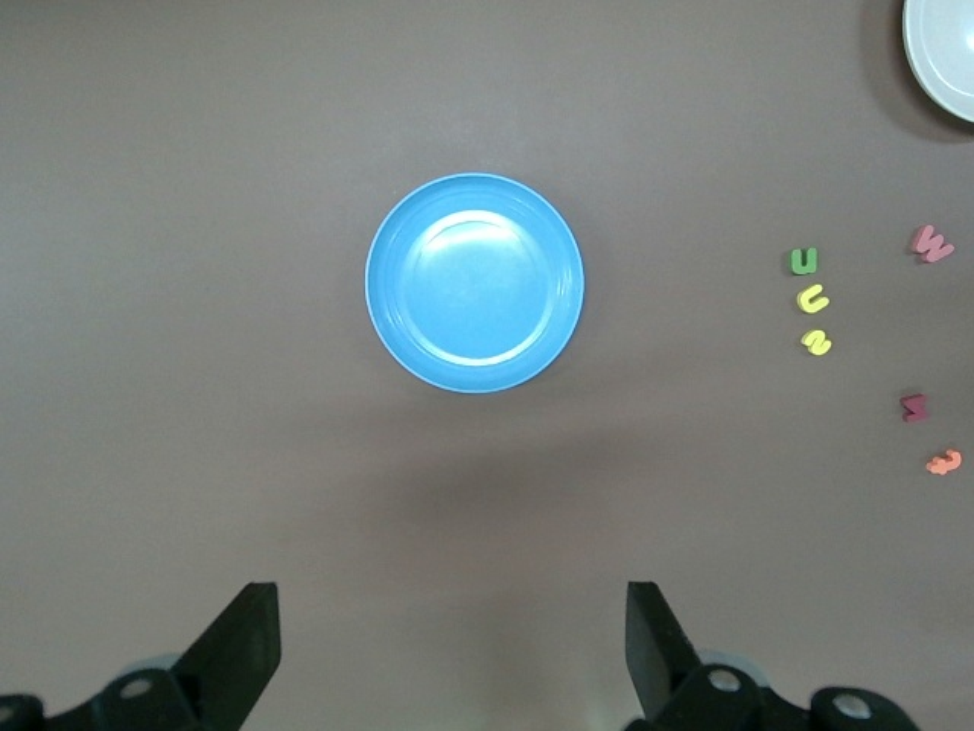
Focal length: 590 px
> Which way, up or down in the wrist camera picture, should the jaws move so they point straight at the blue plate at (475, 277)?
Shift up, then it points at the blue plate at (475, 277).
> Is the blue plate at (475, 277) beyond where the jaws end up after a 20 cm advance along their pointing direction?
Yes
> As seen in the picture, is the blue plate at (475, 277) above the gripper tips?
Yes.
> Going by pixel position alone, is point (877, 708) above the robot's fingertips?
No.
